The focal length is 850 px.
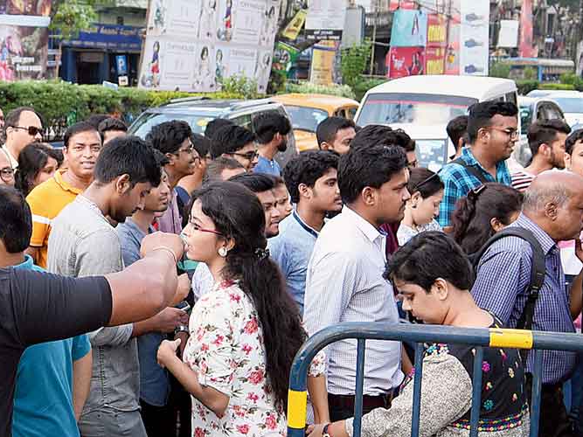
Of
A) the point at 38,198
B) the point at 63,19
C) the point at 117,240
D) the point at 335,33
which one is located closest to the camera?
the point at 117,240

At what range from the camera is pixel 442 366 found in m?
2.89

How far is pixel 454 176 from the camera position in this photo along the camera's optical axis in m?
6.45

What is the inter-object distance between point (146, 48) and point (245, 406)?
61.3 feet

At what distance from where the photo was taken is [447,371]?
2.88 m

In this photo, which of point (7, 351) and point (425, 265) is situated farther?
point (425, 265)

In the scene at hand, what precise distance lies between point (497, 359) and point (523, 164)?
967cm

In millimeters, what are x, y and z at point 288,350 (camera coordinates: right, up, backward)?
(-14, -512, -3319)

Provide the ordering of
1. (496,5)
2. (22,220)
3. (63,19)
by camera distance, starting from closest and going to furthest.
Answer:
1. (22,220)
2. (63,19)
3. (496,5)

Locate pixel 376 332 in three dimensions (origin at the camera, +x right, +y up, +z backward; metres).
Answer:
(0.28, -0.37, -2.78)

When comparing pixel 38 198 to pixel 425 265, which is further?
pixel 38 198

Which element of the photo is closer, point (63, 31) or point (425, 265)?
point (425, 265)

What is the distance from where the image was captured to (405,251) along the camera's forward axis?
3216mm

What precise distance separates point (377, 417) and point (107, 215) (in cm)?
160

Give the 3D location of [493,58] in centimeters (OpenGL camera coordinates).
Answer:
(1139, 900, -4831)

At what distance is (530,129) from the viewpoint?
7.93 meters

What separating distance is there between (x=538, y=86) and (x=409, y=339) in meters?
38.8

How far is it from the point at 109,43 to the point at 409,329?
26.6m

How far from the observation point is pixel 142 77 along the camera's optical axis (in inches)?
826

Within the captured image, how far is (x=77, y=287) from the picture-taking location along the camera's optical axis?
228cm

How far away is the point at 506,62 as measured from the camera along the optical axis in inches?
1821

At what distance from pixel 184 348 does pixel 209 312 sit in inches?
13.6

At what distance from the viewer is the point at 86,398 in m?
3.56
